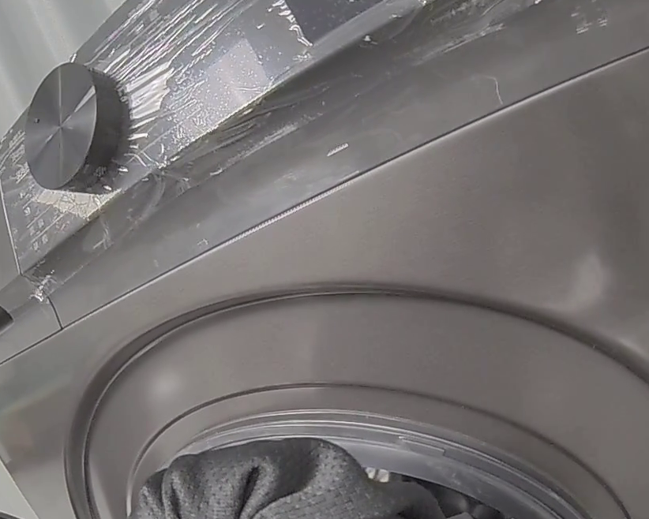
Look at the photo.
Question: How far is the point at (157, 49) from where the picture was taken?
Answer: 6.2 inches

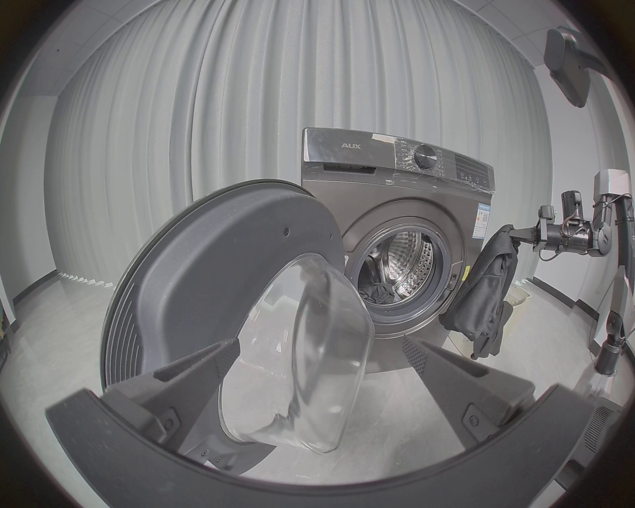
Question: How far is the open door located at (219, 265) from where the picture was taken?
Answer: 4.1 inches

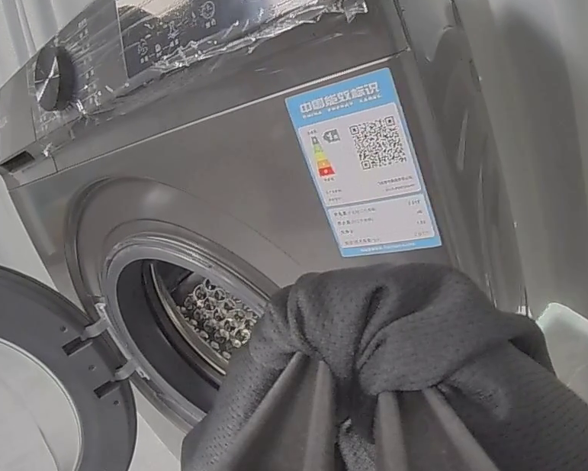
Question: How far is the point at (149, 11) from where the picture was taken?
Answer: 9.5 inches

